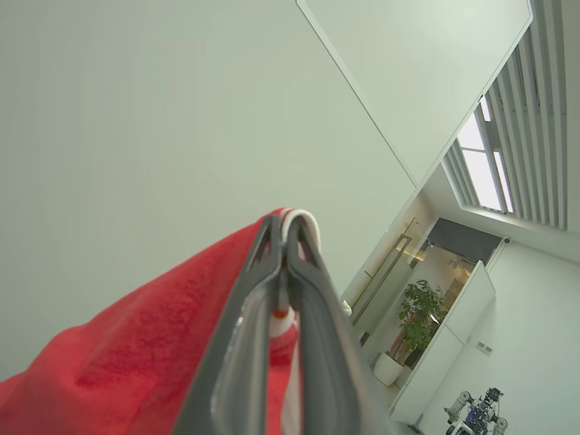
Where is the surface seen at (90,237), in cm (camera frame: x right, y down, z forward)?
(-32.9, 3.3, 46.6)

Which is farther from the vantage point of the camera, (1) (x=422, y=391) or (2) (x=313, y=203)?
(1) (x=422, y=391)

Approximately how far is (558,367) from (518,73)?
8.826 feet

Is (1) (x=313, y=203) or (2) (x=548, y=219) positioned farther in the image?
(2) (x=548, y=219)

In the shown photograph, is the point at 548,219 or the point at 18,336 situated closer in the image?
the point at 18,336

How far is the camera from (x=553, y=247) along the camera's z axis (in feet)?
10.954

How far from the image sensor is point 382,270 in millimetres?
4036

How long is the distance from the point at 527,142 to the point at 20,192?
3357 millimetres

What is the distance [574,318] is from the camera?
298.2 centimetres

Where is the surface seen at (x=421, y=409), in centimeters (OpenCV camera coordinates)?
(136.6, 199.9, 314.9)

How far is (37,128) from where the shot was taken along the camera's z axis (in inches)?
15.19

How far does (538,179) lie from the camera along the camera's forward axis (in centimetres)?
281.9

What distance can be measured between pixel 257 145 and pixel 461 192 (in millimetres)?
3865

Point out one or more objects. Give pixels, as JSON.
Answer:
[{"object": "garment", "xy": [146, 363]}]

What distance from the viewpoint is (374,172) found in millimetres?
787

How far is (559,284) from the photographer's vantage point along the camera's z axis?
10.582 ft

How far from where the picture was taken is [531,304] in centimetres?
326.0

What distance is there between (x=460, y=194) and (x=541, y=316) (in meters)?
1.535
